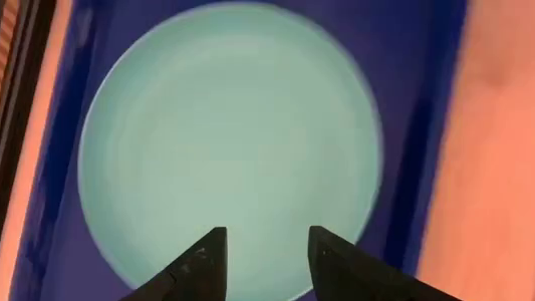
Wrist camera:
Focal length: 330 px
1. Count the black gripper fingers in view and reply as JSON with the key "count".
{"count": 2}
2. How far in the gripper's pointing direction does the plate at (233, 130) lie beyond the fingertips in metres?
0.189 m.
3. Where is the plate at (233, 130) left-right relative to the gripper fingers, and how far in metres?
0.021 m left.
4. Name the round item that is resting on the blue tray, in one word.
Plate
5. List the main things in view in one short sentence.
A pale green plate, a blue tray, an orange-pink surface and two black gripper fingers are in view.
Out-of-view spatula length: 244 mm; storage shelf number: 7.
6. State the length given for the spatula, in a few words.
244 mm
